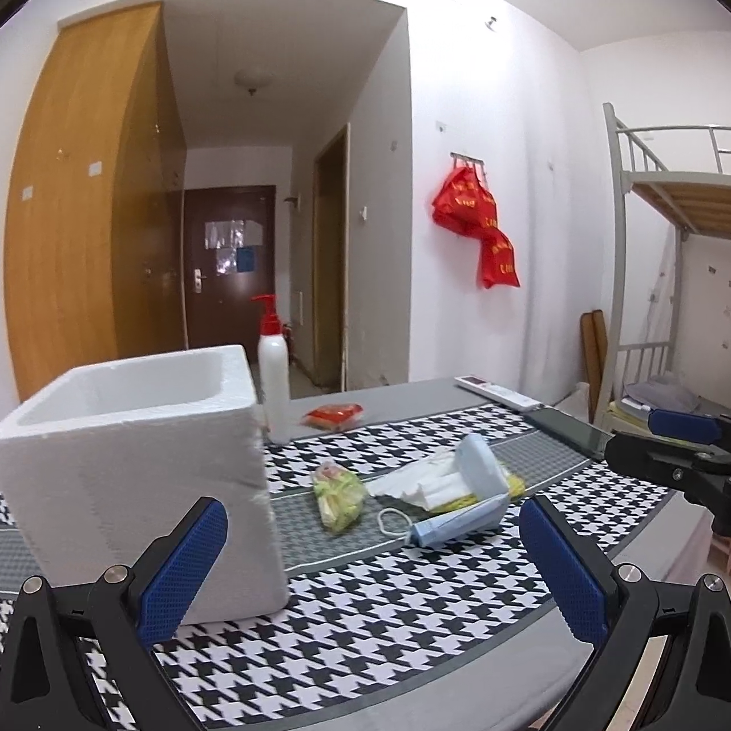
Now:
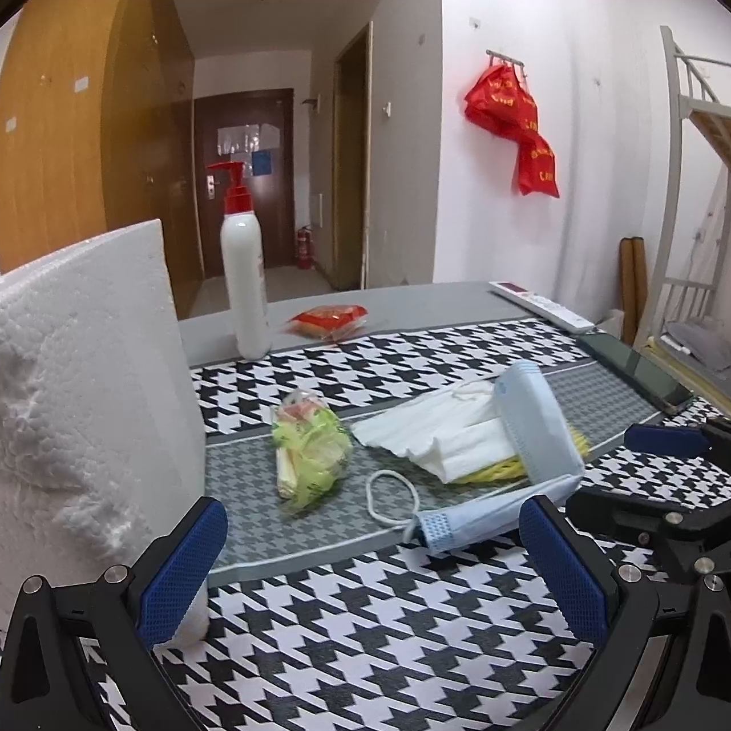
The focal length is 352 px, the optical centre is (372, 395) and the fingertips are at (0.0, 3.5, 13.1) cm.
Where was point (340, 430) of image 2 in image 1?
[359, 483]
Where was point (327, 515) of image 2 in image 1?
[355, 535]
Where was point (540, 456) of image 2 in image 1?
[485, 489]
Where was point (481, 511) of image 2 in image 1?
[450, 517]
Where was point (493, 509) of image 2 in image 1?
[457, 515]
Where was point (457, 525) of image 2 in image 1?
[436, 525]
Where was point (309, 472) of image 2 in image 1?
[344, 507]
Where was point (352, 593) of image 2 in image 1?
[377, 573]
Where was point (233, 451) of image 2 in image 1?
[283, 503]
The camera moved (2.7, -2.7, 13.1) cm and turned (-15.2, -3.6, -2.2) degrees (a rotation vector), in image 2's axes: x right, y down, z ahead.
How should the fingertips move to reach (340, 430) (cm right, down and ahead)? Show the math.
Same point in image 1: (359, 483)
Lens distortion: small
Without the rotation = (359, 483) rotated by (15.2, 3.6, 2.2) degrees = (380, 388)
Shift in y = 388 - 430 = -42 px
Pixels from centre = 388 - 395 = -7 px
Depth = (focal length × move down - pixels from centre × move ahead) / shift = (352 × (-2.7) - (-7) × 13.1) / (-42) = (-950.4 - (-91.7)) / (-42) = -858.7 / (-42) = 20.4 cm
Right of the camera = (x - centre x) × depth / focal length = (340 - 372) × 20.4 / 352 = -1.9 cm
Down from the camera = (y - centre y) × depth / focal length = (430 - 395) × 20.4 / 352 = 2.0 cm
Offset = (right, down, depth) - fingertips = (-1.9, 2.0, 20.4) - (0.0, 3.5, 13.1) = (-1.9, -1.5, 7.3) cm
Would the fingertips close on that exact spot? no
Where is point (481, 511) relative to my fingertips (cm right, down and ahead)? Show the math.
Same point in image 1: (450, 517)
Lens distortion: small
Without the rotation = (450, 517) rotated by (15.2, 3.6, 2.2) degrees = (466, 423)
Shift in y = 423 - 511 = -88 px
Pixels from centre = 423 - 395 = 28 px
Depth = (focal length × move down - pixels from centre × move ahead) / shift = (352 × (-2.7) - 28 × 13.1) / (-88) = (-950.4 - 366.8) / (-88) = -1317.2 / (-88) = 15.0 cm
Right of the camera ≈ 5.0 cm
Down from the camera ≈ 5.3 cm
Offset = (right, down, depth) - fingertips = (5.0, 5.3, 15.0) - (0.0, 3.5, 13.1) = (5.0, 1.8, 1.9) cm
Would the fingertips close on that exact spot? no
